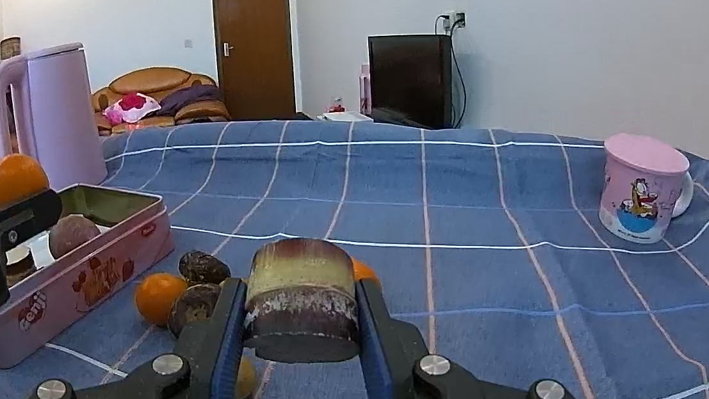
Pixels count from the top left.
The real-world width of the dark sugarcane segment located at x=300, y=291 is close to 29 millimeters.
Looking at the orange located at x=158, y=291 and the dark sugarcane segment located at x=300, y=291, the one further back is the orange.
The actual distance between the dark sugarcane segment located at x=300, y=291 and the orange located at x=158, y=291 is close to 167 millimeters.
